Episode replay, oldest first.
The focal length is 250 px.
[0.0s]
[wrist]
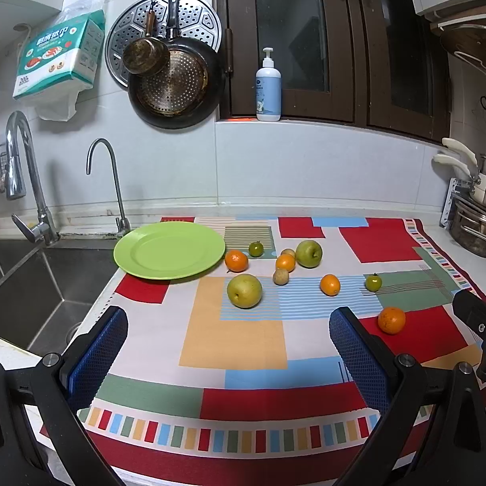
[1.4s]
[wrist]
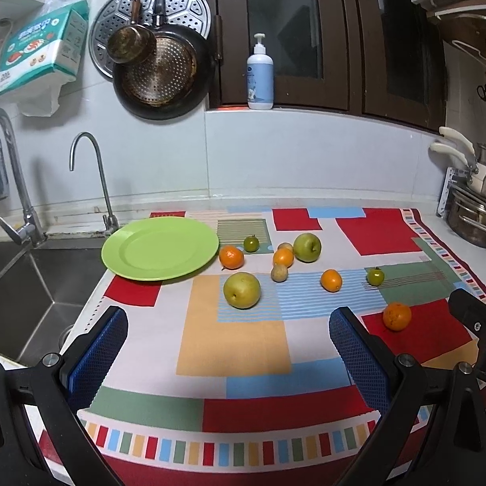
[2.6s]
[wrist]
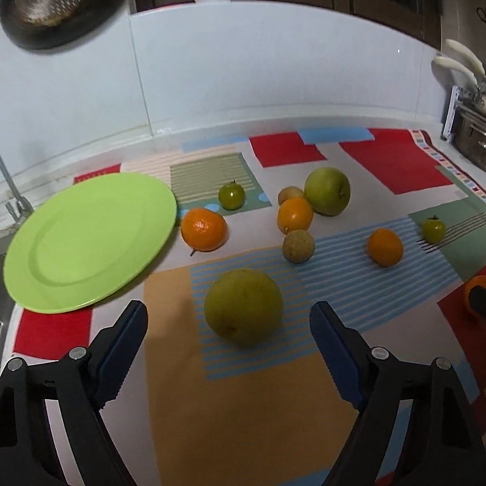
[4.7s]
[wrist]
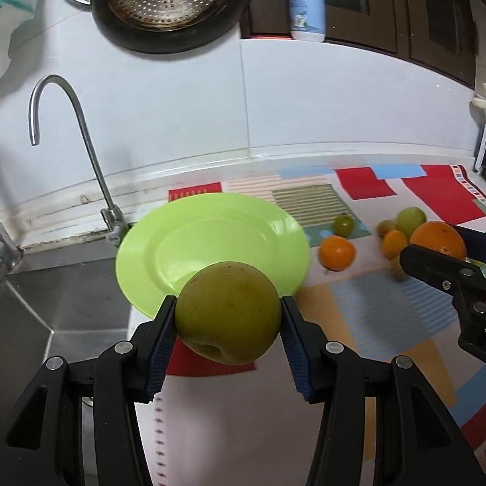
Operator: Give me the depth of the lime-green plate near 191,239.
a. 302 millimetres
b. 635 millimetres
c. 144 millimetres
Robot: a
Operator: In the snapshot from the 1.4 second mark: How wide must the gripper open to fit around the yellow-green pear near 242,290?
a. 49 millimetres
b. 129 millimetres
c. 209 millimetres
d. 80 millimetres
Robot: a
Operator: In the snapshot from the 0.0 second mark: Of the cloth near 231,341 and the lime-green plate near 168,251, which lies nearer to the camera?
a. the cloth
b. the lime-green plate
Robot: a
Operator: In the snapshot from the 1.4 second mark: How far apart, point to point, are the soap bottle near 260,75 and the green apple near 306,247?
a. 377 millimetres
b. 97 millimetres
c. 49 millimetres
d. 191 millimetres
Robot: a
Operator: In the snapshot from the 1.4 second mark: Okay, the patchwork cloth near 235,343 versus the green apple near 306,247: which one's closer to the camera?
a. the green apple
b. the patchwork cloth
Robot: b
